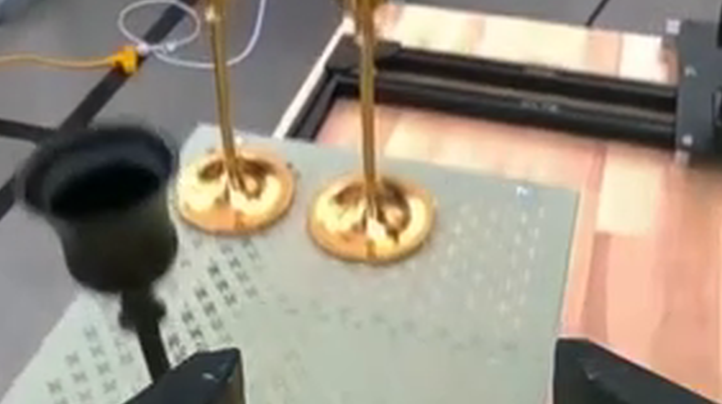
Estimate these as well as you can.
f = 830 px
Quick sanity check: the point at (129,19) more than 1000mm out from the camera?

Yes.

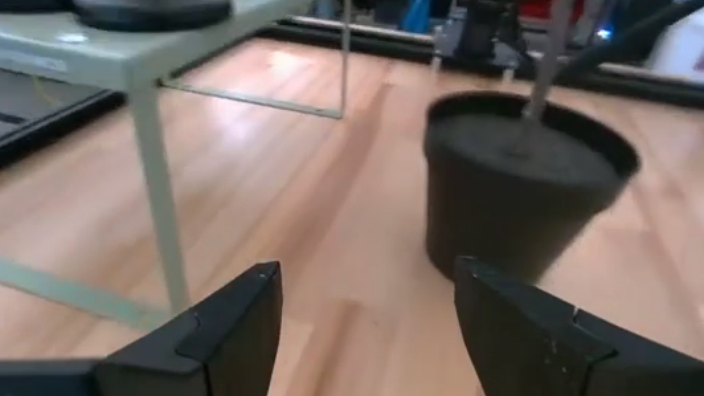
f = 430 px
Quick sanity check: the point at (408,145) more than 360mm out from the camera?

Yes.

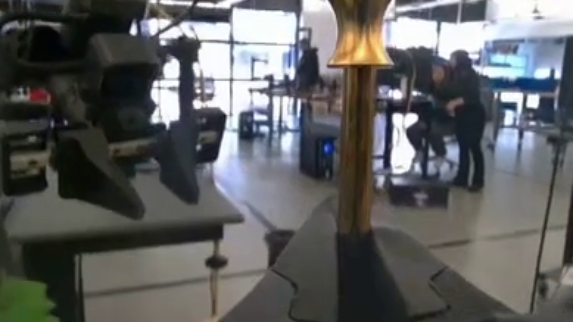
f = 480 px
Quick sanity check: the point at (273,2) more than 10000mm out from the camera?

No.

